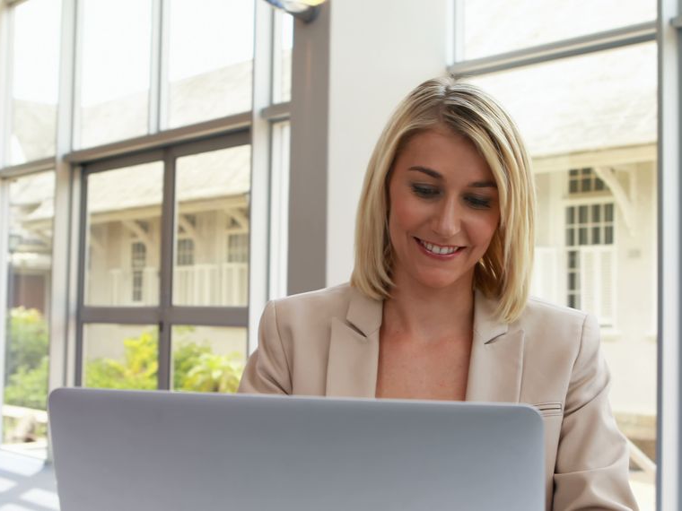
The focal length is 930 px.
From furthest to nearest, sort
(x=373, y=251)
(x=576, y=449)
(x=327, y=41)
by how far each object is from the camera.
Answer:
(x=327, y=41), (x=373, y=251), (x=576, y=449)

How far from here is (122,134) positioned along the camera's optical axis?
712 cm

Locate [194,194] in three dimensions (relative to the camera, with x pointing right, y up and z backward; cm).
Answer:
(-98, 41, -632)

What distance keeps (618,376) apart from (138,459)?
3388 millimetres

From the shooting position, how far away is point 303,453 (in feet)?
2.41

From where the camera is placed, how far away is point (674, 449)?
11.9 feet

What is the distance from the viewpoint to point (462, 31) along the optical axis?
4.72 m

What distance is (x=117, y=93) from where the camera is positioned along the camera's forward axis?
23.5ft

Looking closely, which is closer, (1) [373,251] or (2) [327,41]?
(1) [373,251]

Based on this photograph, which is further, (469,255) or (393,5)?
(393,5)

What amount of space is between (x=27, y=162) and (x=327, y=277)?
4832 millimetres

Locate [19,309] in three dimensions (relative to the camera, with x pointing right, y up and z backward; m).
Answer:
(-2.82, -0.48, -8.32)

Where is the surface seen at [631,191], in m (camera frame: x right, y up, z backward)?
(1.21, 0.27, -3.85)

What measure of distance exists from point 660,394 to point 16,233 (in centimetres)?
642

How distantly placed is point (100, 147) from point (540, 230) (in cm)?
410

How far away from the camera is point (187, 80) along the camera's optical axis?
641cm

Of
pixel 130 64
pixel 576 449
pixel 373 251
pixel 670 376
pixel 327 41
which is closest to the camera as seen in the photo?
pixel 576 449

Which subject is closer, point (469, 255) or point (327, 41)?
point (469, 255)

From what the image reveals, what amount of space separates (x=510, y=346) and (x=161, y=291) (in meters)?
5.36

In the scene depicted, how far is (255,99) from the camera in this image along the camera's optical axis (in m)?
5.56

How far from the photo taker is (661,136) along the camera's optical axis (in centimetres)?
357

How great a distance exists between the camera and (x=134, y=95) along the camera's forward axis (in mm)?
6966

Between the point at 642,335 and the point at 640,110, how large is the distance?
37.2 inches
